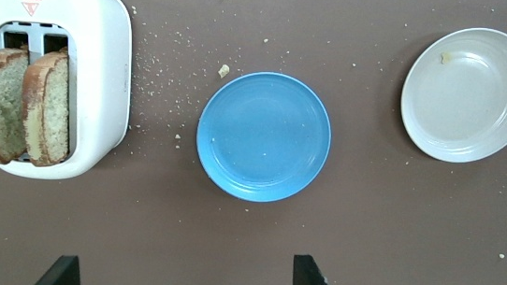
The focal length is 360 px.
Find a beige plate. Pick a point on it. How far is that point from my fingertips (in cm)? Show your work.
Where the fingertips would meet: pixel (188, 263), depth ≈ 16.4 cm
Beige plate: pixel (460, 93), depth ≈ 54.4 cm
Forward = object depth − fingertip depth = 54.4 − 16.4 = 38.0 cm
Right of the fingertips ≈ 38.8 cm
Down from the fingertips ≈ -11.2 cm
Straight-line distance = √(forward² + right² + down²) = √(38.0² + 38.8² + (-11.2)²) = 55.5 cm
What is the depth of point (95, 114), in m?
0.394
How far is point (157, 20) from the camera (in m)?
0.522
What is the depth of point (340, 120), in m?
0.556
